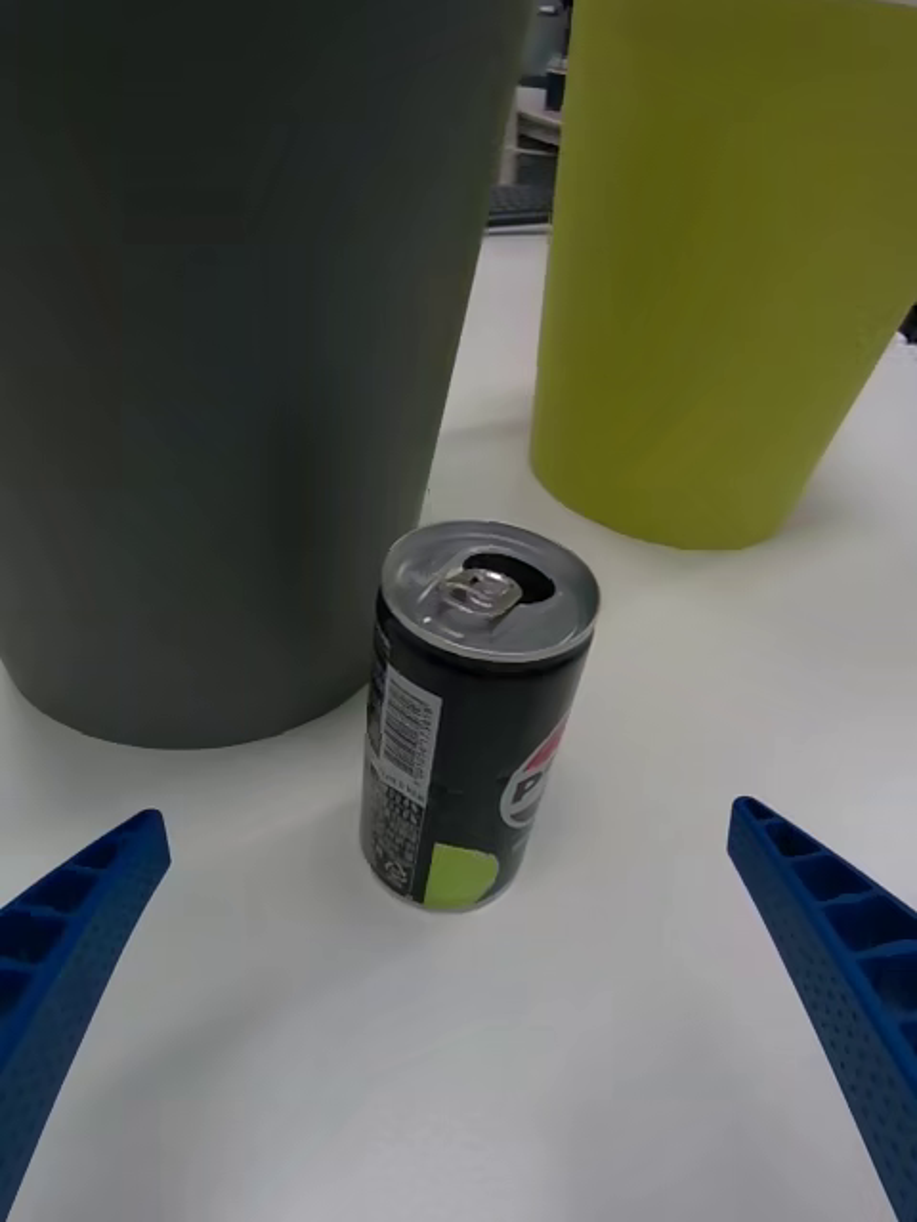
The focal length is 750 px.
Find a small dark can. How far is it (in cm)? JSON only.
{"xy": [472, 741], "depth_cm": 17.3}
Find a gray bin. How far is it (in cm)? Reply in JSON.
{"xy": [232, 344], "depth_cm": 16.2}
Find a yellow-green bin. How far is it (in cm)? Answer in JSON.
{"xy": [721, 256], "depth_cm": 29.8}
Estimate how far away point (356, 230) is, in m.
0.16
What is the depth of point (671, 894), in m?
0.23
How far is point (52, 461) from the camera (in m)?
0.17
